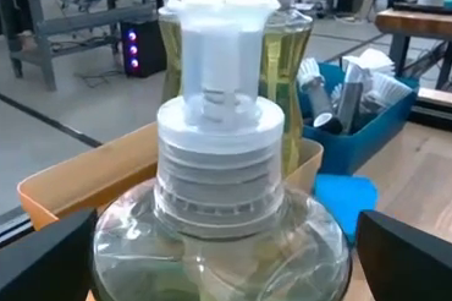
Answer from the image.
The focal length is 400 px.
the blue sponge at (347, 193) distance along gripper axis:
0.29m
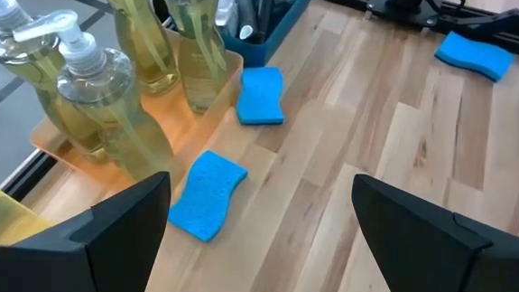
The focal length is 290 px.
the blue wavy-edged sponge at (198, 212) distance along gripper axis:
0.21m
